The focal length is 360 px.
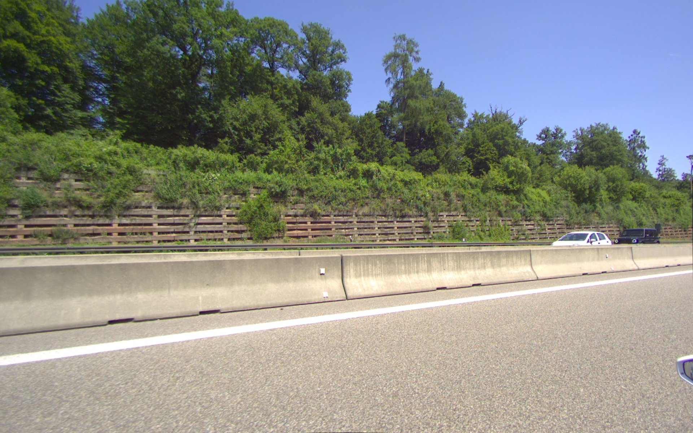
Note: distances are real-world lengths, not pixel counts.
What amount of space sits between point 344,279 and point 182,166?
24.9 metres

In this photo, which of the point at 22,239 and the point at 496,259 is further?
the point at 22,239

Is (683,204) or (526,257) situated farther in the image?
(683,204)

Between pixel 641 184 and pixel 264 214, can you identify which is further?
pixel 641 184

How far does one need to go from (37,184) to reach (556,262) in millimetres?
28769

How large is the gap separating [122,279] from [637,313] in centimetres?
806

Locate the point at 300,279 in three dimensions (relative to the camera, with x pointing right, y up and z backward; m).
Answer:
(-0.88, -1.05, -6.42)

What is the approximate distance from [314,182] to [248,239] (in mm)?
8015

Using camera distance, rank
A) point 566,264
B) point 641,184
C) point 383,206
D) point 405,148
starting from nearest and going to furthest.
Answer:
point 566,264, point 383,206, point 405,148, point 641,184

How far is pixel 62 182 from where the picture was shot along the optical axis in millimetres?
23217

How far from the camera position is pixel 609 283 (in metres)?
8.82

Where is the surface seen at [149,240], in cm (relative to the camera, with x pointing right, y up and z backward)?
(-1230, -127, -2186)

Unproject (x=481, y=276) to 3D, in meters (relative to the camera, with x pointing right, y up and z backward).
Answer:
(3.21, -1.34, -8.64)

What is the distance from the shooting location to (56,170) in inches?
911

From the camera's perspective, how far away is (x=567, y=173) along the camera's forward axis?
186 ft

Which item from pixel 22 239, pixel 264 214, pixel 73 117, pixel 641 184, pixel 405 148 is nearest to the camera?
pixel 22 239

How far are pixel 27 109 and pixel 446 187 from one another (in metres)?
44.8

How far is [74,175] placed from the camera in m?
23.8

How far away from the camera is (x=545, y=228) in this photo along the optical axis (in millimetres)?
49685

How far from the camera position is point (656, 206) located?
7021cm

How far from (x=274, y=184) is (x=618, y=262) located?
2449cm

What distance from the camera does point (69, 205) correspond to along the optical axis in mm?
22937

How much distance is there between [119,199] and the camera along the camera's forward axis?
24.4m
